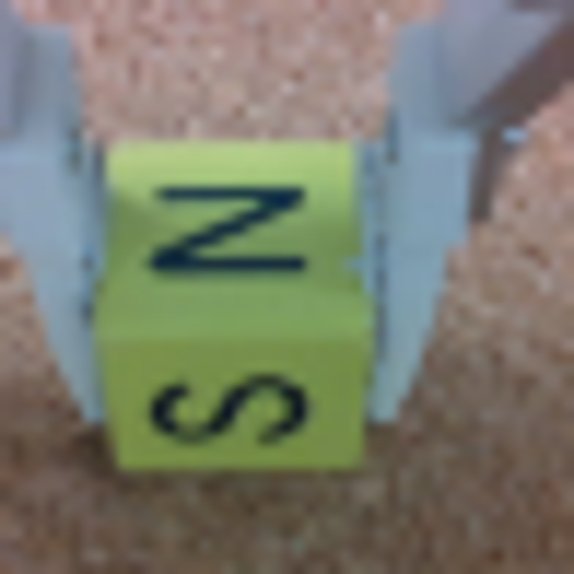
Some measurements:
The spot at pixel x=544, y=404 — depth? Use a full sentence. As far as I can tell, the spot at pixel x=544, y=404 is 18.5 cm from the camera.
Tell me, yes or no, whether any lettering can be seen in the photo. Yes, there is dark lettering.
Need the farther of the spot at pixel x=451, y=111 and the spot at pixel x=5, y=556 from the camera. Use a full sentence. Comparing the spot at pixel x=451, y=111 with the spot at pixel x=5, y=556, the object at greater depth is the spot at pixel x=5, y=556.
What's the spatial distance between the yellow block seen at x=228, y=322 and the spot at pixel x=5, y=556? Use a full sentence. The straight-line distance between the yellow block seen at x=228, y=322 and the spot at pixel x=5, y=556 is 4.6 cm.
Compare the depth of the yellow block seen at x=228, y=322 and the spot at pixel x=357, y=41; which is closer to the camera? Use a full sentence. The nearer to the camera, of the yellow block seen at x=228, y=322 and the spot at pixel x=357, y=41, is the yellow block seen at x=228, y=322.
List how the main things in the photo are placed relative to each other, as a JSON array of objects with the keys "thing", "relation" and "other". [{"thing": "yellow-green block", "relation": "between", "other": "pale gripper fingers"}, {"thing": "brown speckled surface", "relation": "under", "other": "yellow-green block"}]
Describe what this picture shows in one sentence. A blurry close-up shows a yellow-green block with the dark letters N and S on its faces, between two pale gripper fingers above a brown speckled surface.
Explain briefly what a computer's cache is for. A cache keeps frequently used data close at hand so the computer can get to it faster.
